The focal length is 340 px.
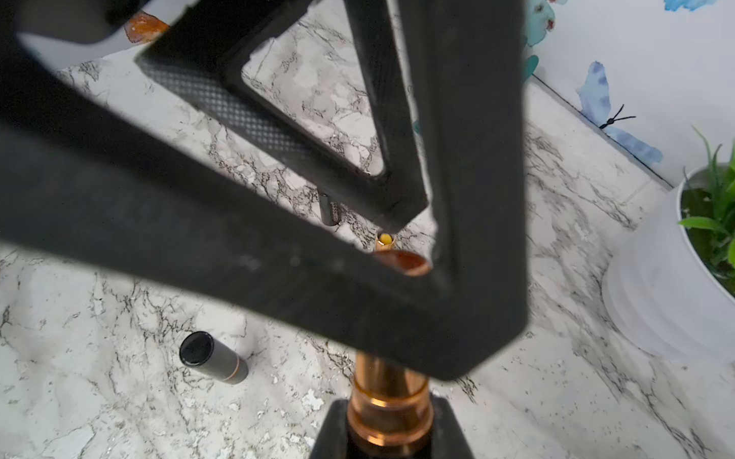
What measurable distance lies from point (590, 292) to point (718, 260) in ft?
0.33

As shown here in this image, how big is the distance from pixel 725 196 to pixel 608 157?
0.21 metres

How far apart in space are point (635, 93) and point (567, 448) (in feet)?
1.25

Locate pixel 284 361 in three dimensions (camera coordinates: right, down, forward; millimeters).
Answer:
(-66, 98, 276)

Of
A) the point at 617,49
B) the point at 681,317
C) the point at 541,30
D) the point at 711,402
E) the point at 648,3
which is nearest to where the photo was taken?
the point at 681,317

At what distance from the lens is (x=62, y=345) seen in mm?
277

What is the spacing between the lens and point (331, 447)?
0.08 meters

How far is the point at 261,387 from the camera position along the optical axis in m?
0.27

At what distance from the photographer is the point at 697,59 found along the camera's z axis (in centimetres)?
33.6

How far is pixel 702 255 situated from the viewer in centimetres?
22.8

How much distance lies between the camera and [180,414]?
0.843 feet

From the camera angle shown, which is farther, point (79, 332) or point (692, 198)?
point (79, 332)

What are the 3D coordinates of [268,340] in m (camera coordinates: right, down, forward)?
(-0.080, 0.085, 0.283)

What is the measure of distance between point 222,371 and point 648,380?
336 mm

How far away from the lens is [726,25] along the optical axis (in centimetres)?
30.9

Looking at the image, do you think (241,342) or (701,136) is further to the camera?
(701,136)

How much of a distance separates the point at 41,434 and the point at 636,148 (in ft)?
2.11

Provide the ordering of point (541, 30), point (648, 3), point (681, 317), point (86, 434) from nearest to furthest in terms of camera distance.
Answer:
point (681, 317), point (86, 434), point (648, 3), point (541, 30)

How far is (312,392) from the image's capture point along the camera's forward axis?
266mm

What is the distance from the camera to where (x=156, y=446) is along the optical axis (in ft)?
0.81

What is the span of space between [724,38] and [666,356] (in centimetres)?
29.2

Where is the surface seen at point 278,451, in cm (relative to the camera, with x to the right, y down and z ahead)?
(-6.3, 14.8, 24.7)

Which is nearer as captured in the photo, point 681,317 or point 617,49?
point 681,317
